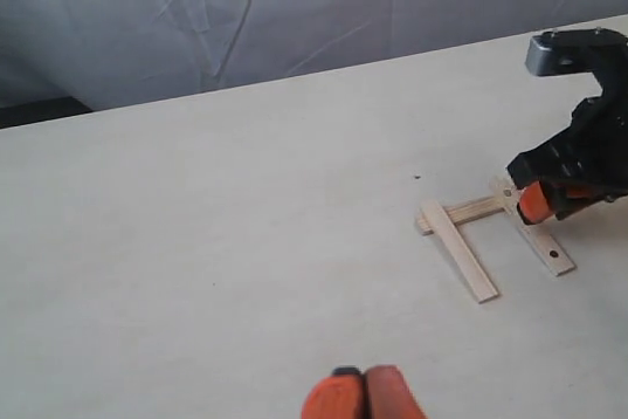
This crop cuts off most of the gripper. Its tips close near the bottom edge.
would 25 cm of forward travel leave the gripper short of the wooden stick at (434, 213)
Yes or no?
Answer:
yes
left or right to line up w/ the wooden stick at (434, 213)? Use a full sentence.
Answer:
For alignment with the wooden stick at (434, 213), the direction of travel is right.
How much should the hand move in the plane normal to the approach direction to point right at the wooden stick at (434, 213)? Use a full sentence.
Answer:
It's 6.7 cm to the right and 8.1 cm down in the gripper's frame.
